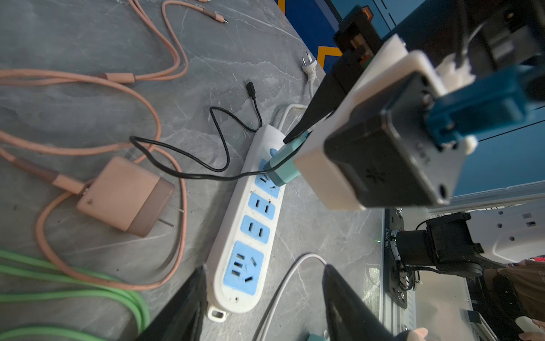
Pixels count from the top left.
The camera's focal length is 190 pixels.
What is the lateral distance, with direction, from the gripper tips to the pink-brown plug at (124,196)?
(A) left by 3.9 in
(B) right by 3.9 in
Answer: (A)
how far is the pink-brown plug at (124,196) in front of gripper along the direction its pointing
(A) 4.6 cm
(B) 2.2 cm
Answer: (A)
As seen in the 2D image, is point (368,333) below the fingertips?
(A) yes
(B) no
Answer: (A)
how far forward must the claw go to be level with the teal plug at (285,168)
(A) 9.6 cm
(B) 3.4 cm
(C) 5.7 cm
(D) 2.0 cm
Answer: (A)
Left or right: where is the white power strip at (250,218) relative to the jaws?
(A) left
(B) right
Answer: (A)
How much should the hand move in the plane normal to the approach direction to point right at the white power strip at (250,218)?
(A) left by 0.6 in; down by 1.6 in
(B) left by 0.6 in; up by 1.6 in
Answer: (A)
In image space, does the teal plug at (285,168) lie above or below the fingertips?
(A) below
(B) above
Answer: (B)
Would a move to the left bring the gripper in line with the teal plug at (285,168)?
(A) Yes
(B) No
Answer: (B)
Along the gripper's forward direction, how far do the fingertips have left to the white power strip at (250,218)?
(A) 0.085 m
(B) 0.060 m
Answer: (A)
